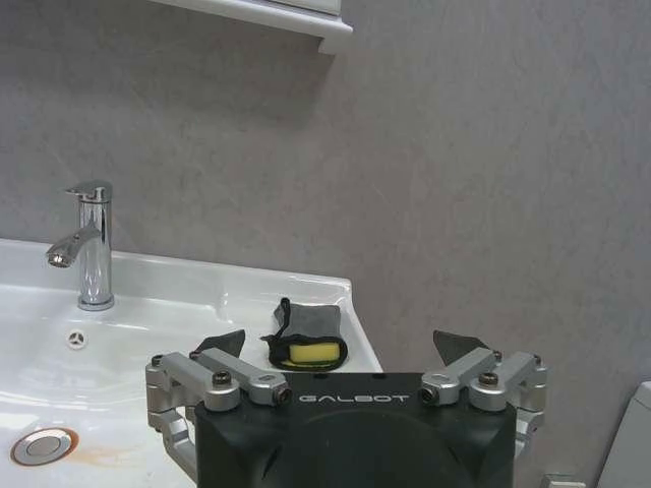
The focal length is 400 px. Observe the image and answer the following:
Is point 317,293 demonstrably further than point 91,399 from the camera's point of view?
Yes

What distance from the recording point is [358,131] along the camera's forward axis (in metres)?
0.660

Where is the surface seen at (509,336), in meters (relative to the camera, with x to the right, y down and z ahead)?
(0.385, 0.180, 0.800)

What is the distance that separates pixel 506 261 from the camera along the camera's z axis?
75.6 centimetres

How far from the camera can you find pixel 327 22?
1.666ft

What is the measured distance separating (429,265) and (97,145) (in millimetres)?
600

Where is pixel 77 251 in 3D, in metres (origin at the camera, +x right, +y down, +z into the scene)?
(-0.309, 0.005, 0.502)

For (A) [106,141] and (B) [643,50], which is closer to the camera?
(A) [106,141]

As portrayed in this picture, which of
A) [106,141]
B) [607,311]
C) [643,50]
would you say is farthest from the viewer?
[607,311]

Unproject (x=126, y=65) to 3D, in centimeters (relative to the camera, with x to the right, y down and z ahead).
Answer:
(-29.1, -27.5, 59.2)

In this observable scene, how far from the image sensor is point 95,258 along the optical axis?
579 mm

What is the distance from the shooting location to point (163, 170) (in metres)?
0.638

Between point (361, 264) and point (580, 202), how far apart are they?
435mm

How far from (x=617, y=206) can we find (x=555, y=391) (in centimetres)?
40.8

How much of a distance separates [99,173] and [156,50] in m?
0.211

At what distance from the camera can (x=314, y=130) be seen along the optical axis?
2.137ft

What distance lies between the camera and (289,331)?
0.541m

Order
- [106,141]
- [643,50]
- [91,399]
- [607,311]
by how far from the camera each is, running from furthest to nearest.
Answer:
[607,311] > [643,50] > [106,141] > [91,399]

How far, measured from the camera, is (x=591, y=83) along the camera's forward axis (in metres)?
0.688

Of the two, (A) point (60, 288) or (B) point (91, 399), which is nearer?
(B) point (91, 399)

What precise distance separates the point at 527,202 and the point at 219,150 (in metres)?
0.561

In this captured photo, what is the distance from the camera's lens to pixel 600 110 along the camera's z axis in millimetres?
703

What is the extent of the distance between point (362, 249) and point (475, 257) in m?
0.220
